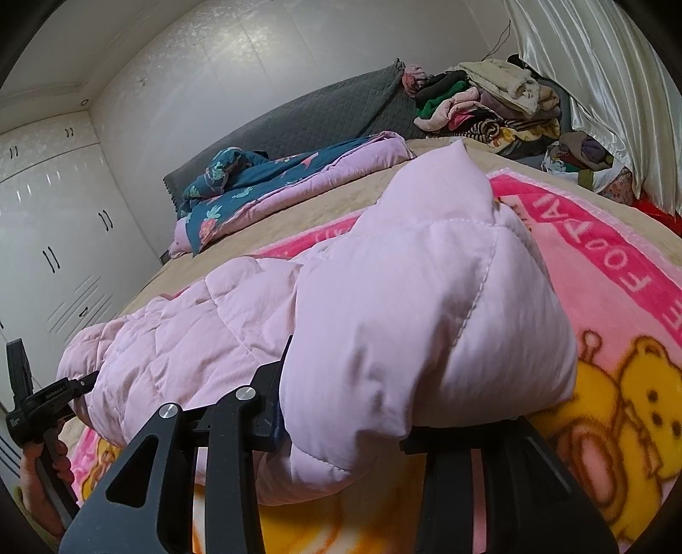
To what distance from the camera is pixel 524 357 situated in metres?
0.05

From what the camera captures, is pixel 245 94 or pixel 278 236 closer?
pixel 278 236

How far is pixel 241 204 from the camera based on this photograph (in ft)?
3.83

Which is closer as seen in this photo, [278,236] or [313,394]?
[313,394]

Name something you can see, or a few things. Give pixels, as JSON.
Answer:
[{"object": "shiny curtain", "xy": [597, 85]}]

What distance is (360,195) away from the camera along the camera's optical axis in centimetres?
83.2

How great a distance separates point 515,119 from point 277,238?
1.45m

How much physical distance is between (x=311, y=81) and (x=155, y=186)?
5.890 ft

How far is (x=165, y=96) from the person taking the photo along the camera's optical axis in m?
1.57

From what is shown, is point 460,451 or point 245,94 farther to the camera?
point 245,94

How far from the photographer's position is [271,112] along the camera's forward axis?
1.70 metres

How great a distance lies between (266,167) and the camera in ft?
4.37

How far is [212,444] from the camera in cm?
5.2

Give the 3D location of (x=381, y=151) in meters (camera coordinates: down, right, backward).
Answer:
(-0.566, 0.182, -1.049)

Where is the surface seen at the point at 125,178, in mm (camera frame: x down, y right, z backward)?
(-1080, -2306, -1945)

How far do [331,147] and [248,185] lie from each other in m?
0.51

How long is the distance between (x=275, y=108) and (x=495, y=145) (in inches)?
62.97

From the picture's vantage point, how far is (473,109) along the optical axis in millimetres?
1088
